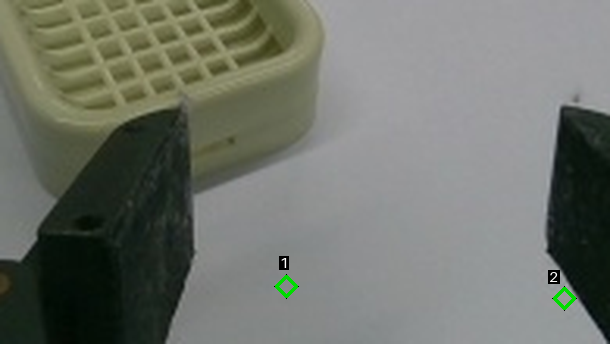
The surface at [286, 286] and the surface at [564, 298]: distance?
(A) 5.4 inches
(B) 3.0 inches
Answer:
B
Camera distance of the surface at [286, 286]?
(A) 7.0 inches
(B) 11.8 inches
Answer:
A
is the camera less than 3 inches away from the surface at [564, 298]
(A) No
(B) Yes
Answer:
A
